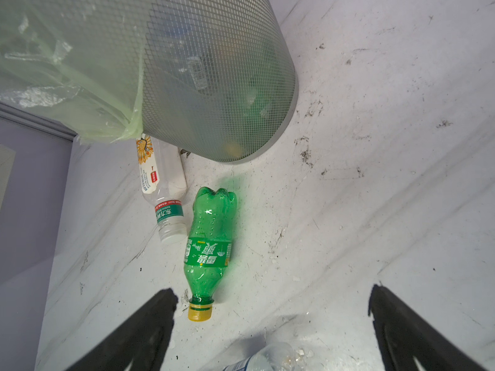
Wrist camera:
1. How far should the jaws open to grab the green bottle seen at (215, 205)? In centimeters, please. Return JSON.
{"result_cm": 5.7}
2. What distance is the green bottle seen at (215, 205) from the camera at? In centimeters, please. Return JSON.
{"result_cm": 28.6}
